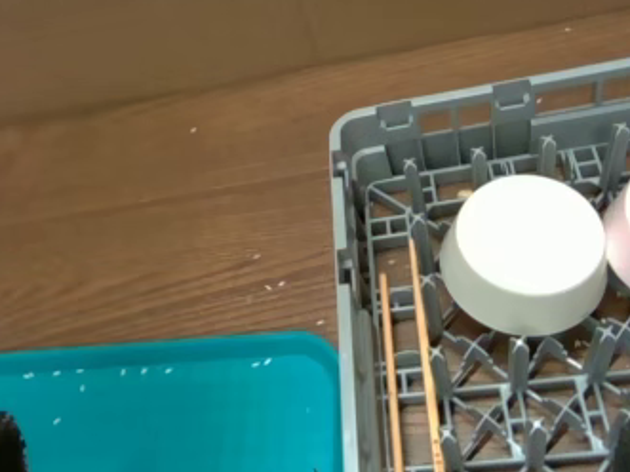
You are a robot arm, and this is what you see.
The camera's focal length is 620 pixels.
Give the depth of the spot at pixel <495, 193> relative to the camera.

438 mm

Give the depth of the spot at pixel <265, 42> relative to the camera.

687 mm

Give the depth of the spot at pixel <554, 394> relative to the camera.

443 mm

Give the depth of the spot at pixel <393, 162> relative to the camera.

555 mm

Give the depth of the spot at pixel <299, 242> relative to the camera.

585 mm

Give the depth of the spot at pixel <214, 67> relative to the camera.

720 mm

